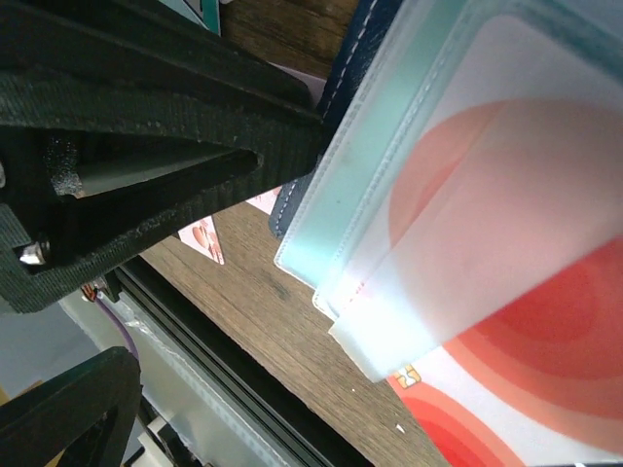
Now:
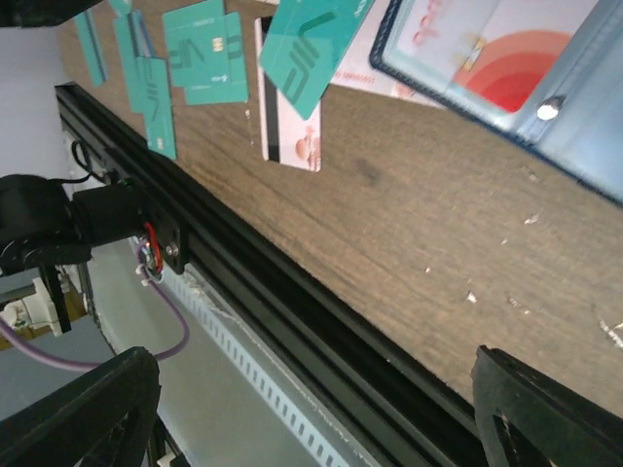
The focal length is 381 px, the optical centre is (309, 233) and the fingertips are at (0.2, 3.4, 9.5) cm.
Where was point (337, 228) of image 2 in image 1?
[255, 320]
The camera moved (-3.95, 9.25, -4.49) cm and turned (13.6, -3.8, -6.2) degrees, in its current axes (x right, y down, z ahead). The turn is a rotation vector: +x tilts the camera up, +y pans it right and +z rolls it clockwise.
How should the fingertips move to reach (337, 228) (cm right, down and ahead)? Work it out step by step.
Match in image 1: (255, 320)
Lens distortion: small
Corrected for the turn = (255, 320) rotated by (-13.6, 3.8, 6.2) degrees = (262, 416)
Shift in y = 416 - 228 = 188 px
Pixels from centre = 416 - 233 = 183 px
Depth = (focal length * move down - pixels from centre * move ahead) / shift = (381 * 9.25 - 183 * (-4.49)) / 188 = (3524.25 - (-821.67)) / 188 = 4345.92 / 188 = 23.1 cm
Right of the camera = (x - centre x) * depth / focal length = (337 - 309) * 23.1 / 381 = 1.7 cm
Down from the camera = (y - centre y) * depth / focal length = (228 - 233) * 23.1 / 381 = -0.3 cm
From the fingertips = (right, down, depth) - fingertips = (1.7, -0.3, 23.1) - (0.2, 3.4, 9.5) = (1.5, -3.7, 13.6) cm
Would closing now pinch that exact spot? no
